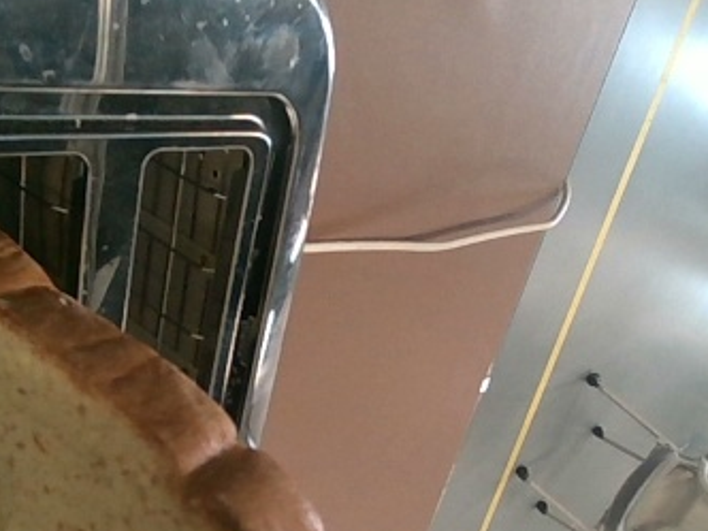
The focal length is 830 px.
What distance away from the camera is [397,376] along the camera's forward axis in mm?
724

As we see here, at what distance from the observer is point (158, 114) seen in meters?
0.209

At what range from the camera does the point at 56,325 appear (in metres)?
0.181

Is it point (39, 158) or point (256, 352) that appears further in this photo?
point (256, 352)

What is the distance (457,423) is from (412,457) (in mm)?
69

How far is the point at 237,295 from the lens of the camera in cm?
26.5

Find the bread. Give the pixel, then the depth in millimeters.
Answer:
(97, 508), 171 millimeters

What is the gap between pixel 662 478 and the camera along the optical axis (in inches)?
128.94

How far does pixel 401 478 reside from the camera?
81.6 cm

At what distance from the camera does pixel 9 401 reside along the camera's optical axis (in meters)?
0.185

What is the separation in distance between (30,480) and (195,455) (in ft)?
0.184

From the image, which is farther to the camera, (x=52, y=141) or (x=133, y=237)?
(x=133, y=237)

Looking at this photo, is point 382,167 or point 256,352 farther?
point 382,167

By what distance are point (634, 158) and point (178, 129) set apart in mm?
2885

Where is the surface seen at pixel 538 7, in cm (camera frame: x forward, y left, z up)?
(64.5, -13.7, 19.0)

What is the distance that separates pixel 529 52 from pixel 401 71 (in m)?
0.148

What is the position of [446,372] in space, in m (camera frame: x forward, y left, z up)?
(0.787, -0.088, -0.103)

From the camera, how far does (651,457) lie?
343.7cm
